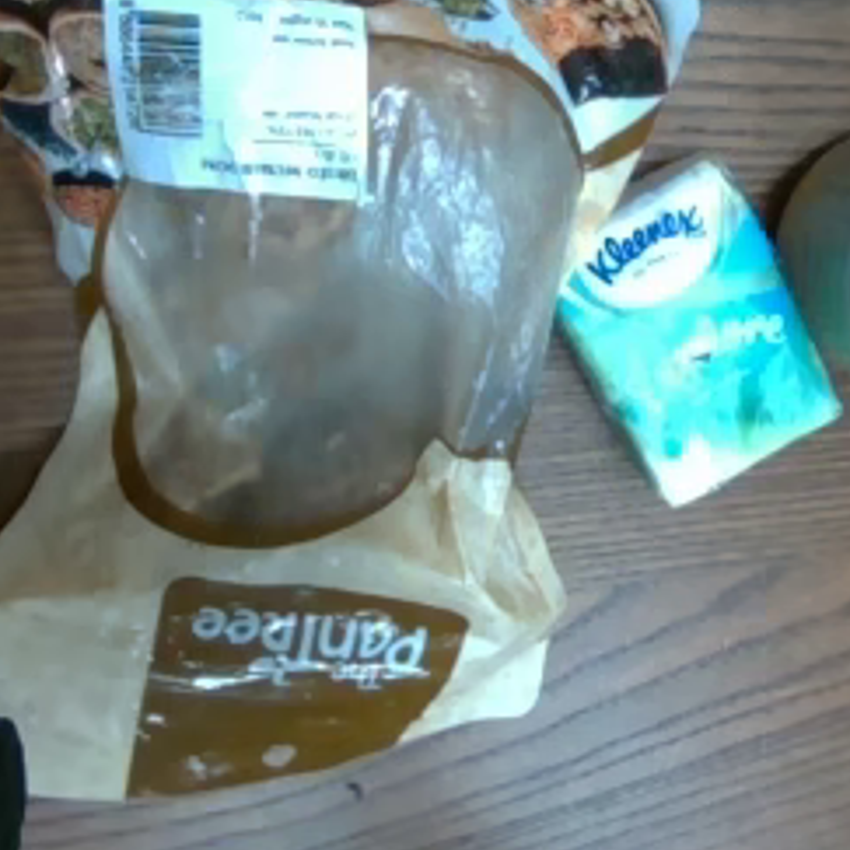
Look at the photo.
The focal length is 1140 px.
**Question:** Quick one: is the teal tissue pack at 676,309 under 30 mm wide?
A) No B) Yes
**Answer:** A

**Question:** the teal tissue pack at 676,309 or the brown snack bag at 327,106 nearer to camera
A) the teal tissue pack B) the brown snack bag
**Answer:** B

